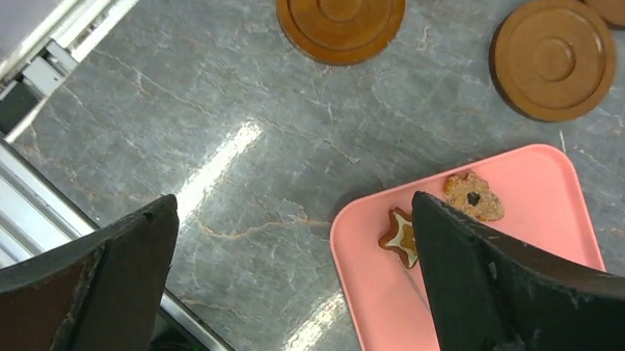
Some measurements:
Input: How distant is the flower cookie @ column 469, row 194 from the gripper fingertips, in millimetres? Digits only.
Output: 242
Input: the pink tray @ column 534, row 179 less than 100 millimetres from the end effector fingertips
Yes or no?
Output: no
